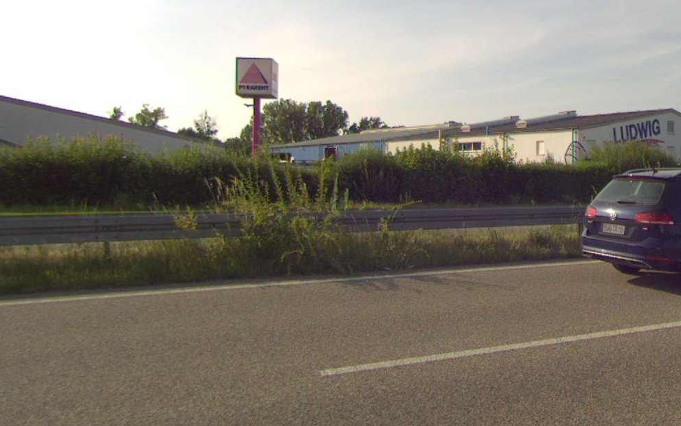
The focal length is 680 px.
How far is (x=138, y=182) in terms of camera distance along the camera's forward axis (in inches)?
1155

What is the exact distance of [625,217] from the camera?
7219mm

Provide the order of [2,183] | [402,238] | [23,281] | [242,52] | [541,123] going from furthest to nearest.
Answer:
[541,123] → [242,52] → [2,183] → [402,238] → [23,281]

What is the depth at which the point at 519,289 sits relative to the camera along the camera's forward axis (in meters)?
7.69

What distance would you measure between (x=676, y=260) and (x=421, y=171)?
2390 cm

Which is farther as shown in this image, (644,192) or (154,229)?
(154,229)

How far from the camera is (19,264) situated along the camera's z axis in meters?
9.07

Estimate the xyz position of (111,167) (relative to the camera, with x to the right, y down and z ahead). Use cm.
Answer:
(-900, -185, 2959)

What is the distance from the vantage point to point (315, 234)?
994 cm

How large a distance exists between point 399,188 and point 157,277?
2301 centimetres

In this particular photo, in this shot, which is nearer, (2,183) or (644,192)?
(644,192)

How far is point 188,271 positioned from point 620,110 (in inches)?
2434

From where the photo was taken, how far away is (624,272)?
23.8 ft

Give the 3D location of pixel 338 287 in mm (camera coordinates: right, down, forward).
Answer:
(9, 818, 8061)

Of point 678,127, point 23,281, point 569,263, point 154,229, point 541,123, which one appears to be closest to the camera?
point 569,263

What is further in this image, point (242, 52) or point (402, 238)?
point (242, 52)

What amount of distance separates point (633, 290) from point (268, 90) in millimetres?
35081

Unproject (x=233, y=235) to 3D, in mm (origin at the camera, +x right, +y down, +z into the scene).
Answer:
(-1444, 285, 10055)

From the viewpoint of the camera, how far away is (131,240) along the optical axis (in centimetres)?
1014

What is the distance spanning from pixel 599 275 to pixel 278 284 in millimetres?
3721

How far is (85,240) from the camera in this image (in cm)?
985

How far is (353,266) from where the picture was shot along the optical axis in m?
9.45

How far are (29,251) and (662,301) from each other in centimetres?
771
